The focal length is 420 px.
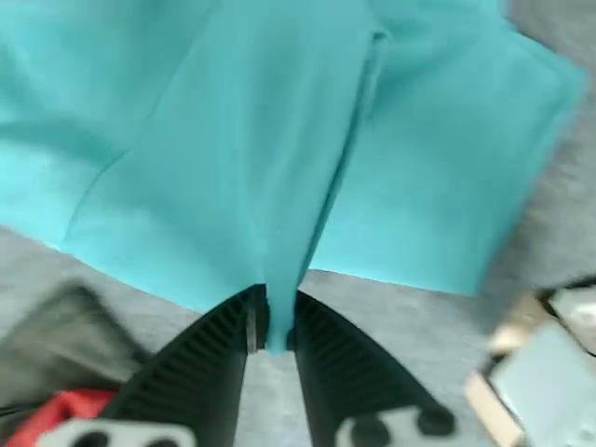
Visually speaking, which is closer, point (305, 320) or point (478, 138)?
point (305, 320)

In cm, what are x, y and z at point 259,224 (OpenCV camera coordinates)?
(-1.7, 0.0, 18.7)

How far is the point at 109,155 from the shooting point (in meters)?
0.188

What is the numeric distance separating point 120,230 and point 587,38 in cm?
22.2

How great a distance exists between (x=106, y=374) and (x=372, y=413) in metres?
0.213

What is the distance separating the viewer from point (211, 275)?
196 mm

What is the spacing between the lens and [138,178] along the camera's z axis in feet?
0.619

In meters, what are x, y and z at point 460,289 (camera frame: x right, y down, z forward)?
(0.085, 0.033, 0.218)

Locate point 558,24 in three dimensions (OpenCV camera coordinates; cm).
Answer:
(11.1, -8.5, 17.8)

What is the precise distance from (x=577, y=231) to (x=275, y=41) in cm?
17.2

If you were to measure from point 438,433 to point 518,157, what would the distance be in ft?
0.516

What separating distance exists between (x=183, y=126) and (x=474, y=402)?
0.711ft

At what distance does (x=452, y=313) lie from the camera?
228 mm

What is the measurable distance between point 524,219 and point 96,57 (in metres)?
0.210

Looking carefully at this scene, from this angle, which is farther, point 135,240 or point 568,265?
point 568,265

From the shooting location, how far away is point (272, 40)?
0.551ft

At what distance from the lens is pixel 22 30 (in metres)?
0.171

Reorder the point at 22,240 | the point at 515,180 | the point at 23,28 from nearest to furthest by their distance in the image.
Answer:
the point at 23,28
the point at 515,180
the point at 22,240

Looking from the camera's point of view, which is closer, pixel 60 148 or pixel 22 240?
pixel 60 148

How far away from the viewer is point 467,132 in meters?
0.182

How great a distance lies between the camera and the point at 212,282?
7.73 inches

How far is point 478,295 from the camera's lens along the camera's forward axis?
0.733 ft

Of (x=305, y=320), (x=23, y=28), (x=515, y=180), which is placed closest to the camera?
(x=305, y=320)
